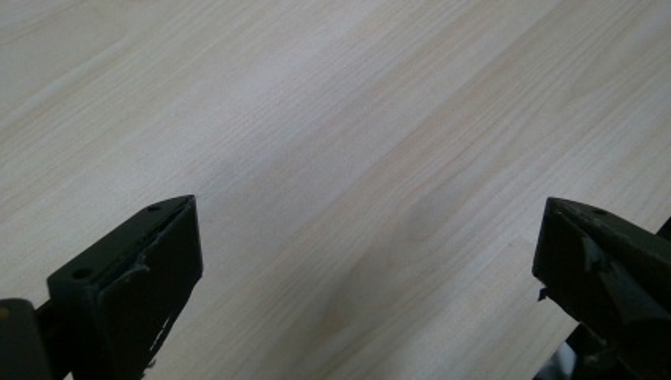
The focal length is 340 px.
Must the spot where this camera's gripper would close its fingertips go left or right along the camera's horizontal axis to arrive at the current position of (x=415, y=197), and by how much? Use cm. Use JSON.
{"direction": "right", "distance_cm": 2.5}

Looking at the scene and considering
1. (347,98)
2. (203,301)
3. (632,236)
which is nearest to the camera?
(632,236)

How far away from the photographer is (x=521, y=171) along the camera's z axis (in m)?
0.155

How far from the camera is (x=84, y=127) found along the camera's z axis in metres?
0.149

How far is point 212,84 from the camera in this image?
157 mm

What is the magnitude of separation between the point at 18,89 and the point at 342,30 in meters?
0.150

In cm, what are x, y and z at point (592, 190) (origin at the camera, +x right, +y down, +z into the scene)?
(11.6, 0.0, 15.4)

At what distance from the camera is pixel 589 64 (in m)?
0.169

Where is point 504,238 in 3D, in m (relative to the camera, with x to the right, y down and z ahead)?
(0.073, 0.021, 0.148)

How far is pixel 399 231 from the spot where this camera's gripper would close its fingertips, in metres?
0.039

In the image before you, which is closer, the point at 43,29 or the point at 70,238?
the point at 70,238

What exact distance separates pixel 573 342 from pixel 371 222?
95mm

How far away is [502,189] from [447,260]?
4.1cm

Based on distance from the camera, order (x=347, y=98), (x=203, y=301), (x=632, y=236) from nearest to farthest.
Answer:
(x=632, y=236) < (x=203, y=301) < (x=347, y=98)

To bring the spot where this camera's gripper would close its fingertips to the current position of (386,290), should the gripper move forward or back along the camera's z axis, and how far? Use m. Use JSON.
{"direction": "forward", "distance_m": 0.027}

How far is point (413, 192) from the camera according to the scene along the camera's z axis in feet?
0.494

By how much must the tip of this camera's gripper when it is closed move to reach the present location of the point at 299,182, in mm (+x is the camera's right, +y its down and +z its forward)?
(-25, -11, 37)

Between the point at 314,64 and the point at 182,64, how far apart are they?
6.1cm

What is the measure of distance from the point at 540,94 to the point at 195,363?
0.192 meters

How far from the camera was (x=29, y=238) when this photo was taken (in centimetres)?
13.8

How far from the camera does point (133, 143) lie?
14.9cm

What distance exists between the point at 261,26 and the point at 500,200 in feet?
0.452

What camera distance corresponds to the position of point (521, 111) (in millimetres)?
162

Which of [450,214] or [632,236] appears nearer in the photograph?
[632,236]

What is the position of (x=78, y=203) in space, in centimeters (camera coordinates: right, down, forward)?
(-10.7, 0.5, 14.2)

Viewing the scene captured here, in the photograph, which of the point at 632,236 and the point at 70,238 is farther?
the point at 70,238

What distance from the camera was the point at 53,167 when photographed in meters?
0.145
